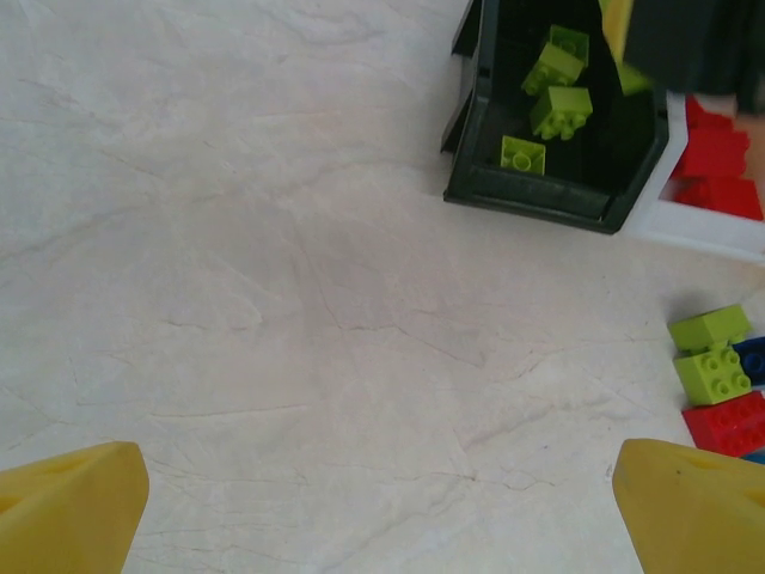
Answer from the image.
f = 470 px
Which direction, right or left, would a robot push the red lego seen at x=729, y=427 to get it to the green lego seen at x=562, y=110? Answer in JSON. -> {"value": "left"}
Does pushing the gripper 20 centimetres ahead make its fingertips overshoot the green lego seen at x=562, y=110? Answer in JSON. -> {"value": false}
If the gripper were moved 30 centimetres forward, would its fingertips pass beyond the red lego seen at x=729, y=427? Answer in JSON. -> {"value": true}
Relative to the photo, should the green lego seen at x=562, y=110 be pushed down or up so it arrives at the red lego seen at x=729, y=427? Answer in JSON. -> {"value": "down"}
